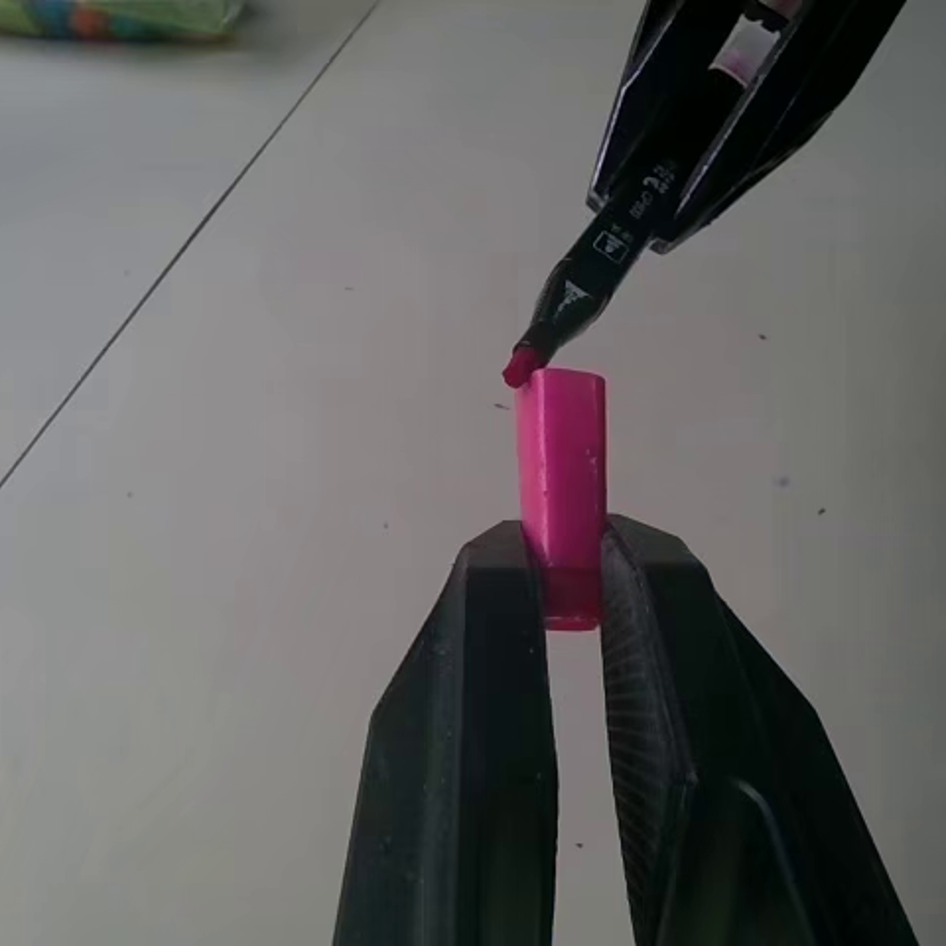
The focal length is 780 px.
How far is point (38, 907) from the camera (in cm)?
13.5
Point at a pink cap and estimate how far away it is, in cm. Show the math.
Position in the image: (562, 403)
Edges: (559, 369), (564, 629)
Size in the image = √((564 - 559)² + (629 - 369)²) = 260 px
Physical size ≈ 3.4 cm
Depth = focal length × physical size / size in the image = 780 × 3.4 / 260 = 10.2 cm
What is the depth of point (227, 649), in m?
0.167
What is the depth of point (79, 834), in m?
0.142
